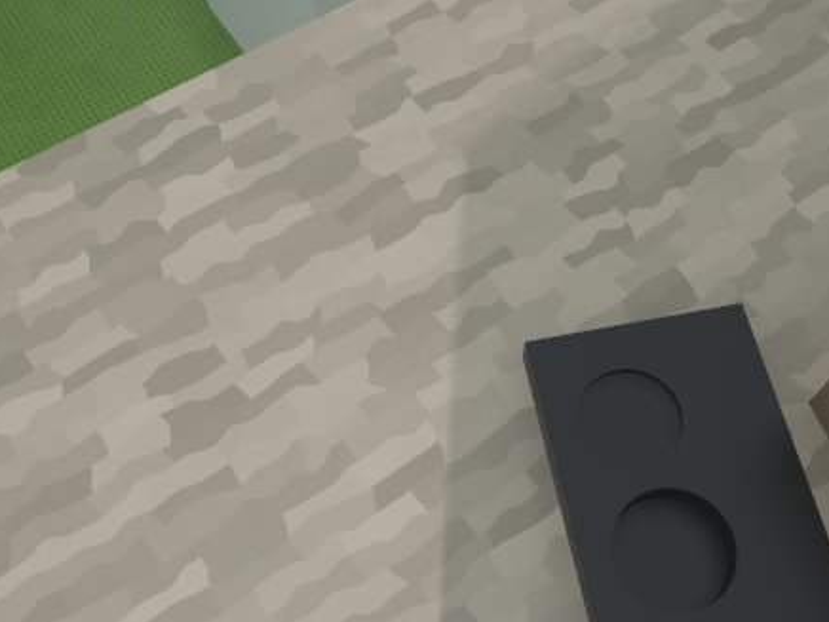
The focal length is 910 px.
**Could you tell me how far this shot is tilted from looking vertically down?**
28°

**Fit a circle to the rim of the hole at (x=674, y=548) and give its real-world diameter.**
42mm

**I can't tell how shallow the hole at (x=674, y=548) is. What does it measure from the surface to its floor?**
13mm

